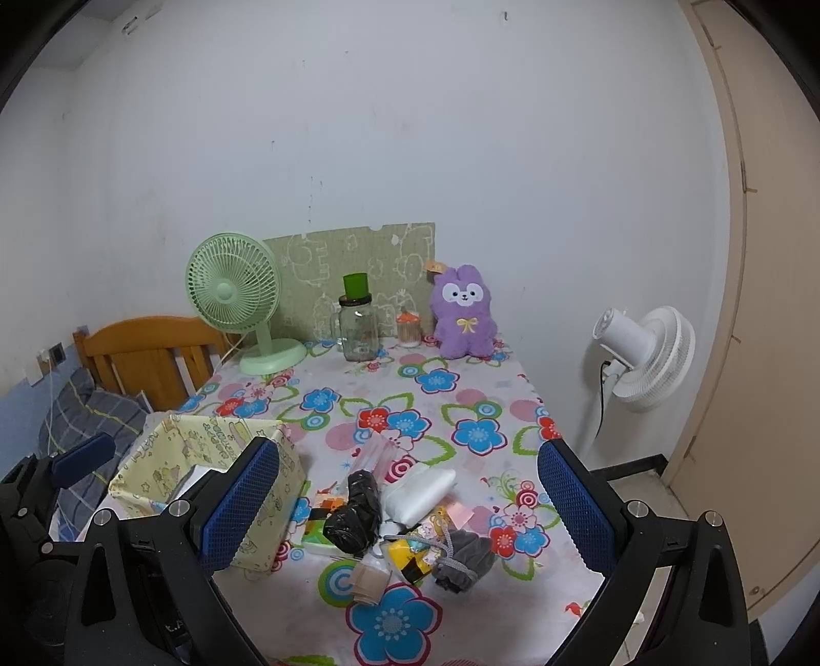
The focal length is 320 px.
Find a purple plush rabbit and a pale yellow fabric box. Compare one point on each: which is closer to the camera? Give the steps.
Purple plush rabbit: at (459, 302), depth ~ 66.7 cm
Pale yellow fabric box: at (183, 442), depth ~ 35.3 cm
Comparison: 35.3 < 66.7
Closer: pale yellow fabric box
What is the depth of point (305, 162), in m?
0.63
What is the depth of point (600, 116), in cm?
54.4
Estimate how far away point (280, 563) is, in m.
0.26
